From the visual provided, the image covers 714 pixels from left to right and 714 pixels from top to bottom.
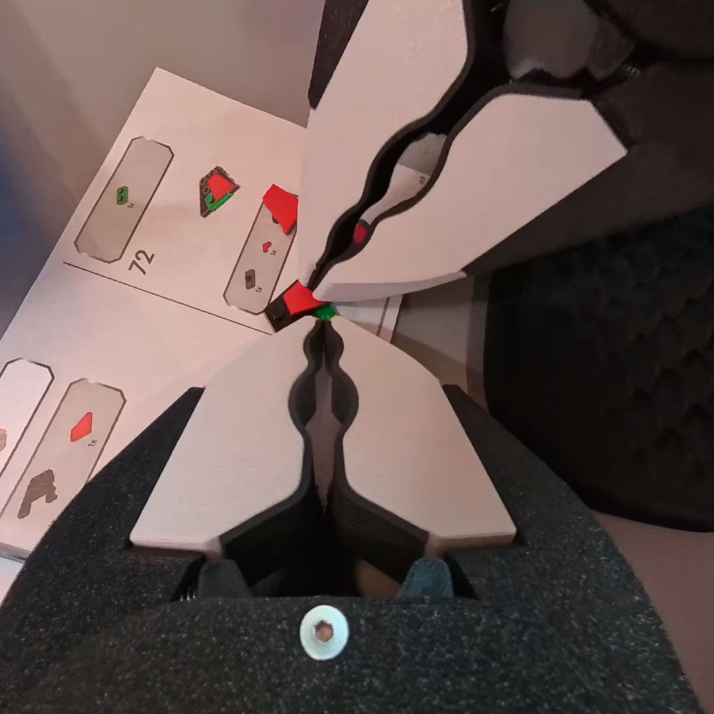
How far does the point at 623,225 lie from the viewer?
9.1cm

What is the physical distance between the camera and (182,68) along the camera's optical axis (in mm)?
167

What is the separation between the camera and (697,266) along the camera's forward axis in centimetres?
17.9

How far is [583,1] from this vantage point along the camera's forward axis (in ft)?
0.275

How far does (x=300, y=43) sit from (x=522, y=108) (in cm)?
14.8

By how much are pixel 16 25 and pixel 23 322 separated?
0.129 metres

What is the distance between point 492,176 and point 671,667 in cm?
9.0

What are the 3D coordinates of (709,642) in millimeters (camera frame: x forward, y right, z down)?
(162, 127, 104)

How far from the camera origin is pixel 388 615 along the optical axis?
0.052 meters

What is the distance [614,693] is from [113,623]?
0.061 metres

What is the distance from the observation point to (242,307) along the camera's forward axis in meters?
0.149

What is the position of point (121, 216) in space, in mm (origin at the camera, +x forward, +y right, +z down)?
(146, -90, -53)

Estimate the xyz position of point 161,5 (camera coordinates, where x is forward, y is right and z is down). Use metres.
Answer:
(0.171, -0.088, -0.157)

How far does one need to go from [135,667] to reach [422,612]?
0.035 meters

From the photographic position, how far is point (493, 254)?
0.340 ft

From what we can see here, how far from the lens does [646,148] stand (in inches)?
3.24

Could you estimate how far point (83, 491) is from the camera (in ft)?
0.226
